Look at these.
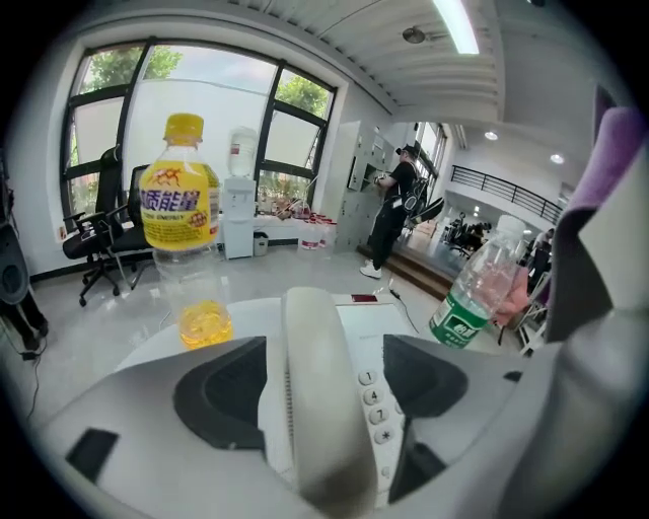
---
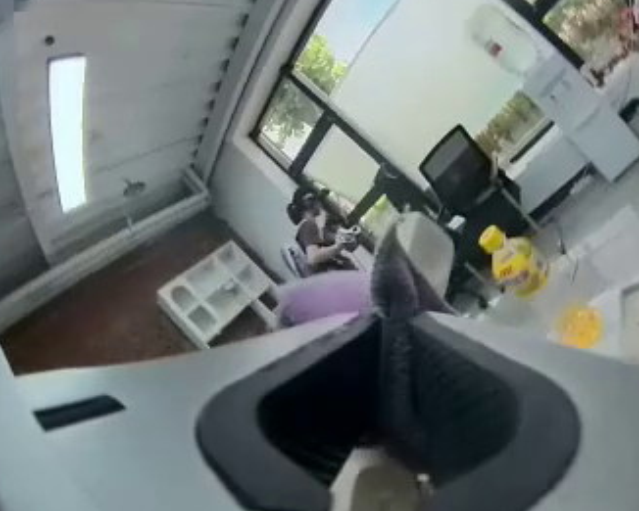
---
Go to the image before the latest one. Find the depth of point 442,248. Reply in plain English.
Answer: Measured from the camera, point 442,248 is 3.60 m away.
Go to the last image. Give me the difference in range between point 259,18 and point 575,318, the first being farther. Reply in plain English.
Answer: Point 259,18 is more remote from the camera than point 575,318 by 1.70 m.
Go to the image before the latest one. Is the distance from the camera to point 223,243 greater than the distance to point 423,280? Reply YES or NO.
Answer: NO
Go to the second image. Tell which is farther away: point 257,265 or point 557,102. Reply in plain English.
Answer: Checking point 257,265 against point 557,102, the farther from the camera turns out to be point 257,265.
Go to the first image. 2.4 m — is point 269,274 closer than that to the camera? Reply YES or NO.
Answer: YES
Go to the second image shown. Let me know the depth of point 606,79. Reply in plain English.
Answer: In camera coordinates, point 606,79 has a depth of 1.11 m.
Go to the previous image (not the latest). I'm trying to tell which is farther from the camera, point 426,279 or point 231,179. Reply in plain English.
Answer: From the camera's viewpoint, the farther of point 426,279 and point 231,179 is point 426,279.
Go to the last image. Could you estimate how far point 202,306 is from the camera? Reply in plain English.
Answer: The distance between the lens and point 202,306 is 3.15 m.
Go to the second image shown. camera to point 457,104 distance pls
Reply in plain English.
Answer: The distance between the camera and point 457,104 comes out to 2.03 m.
